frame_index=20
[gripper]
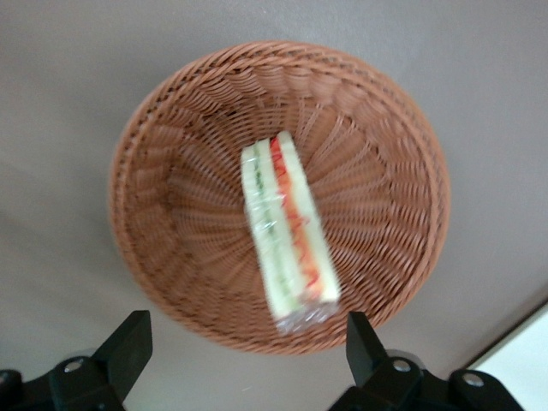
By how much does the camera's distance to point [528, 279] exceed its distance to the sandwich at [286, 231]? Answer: Approx. 113 mm.
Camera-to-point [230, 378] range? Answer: Approx. 441 mm.
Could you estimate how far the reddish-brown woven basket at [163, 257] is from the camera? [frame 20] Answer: Approx. 330 mm.
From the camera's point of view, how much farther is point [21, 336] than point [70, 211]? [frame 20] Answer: Approx. 75 mm.
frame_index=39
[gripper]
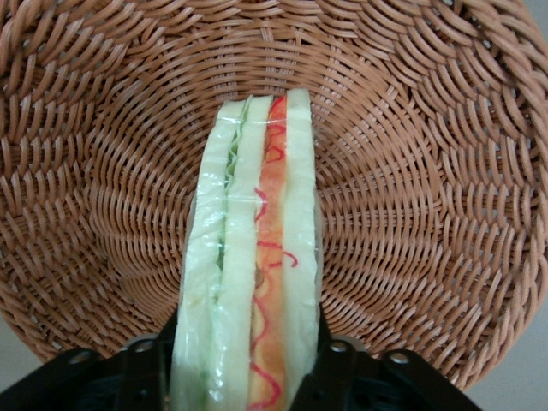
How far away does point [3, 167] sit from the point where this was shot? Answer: Approx. 165 mm.
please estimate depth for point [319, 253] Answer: Approx. 129 mm.
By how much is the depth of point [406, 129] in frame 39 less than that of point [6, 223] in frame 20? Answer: 185 mm.
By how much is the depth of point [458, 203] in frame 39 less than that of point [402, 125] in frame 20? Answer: 71 mm.
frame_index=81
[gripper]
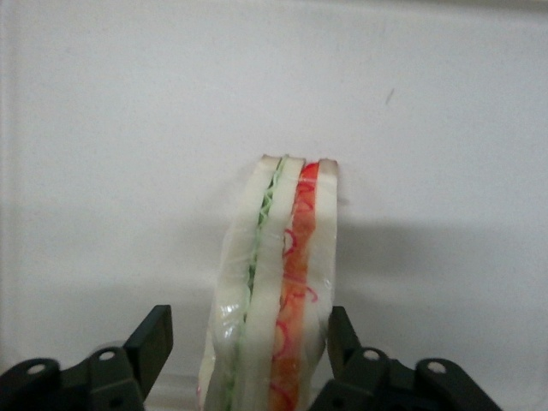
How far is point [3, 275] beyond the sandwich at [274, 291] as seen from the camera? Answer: Approx. 69 mm.
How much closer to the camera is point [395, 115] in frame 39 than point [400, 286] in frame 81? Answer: 32 mm.
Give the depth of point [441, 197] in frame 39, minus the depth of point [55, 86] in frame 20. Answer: -115 mm.
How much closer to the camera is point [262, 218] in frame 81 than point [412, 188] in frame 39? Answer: 29 mm.
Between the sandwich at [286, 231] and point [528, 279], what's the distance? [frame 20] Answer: Approx. 296 mm.
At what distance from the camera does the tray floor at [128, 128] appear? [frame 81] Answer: Approx. 201 mm.
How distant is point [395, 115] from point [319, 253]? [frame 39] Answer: Approx. 96 mm.
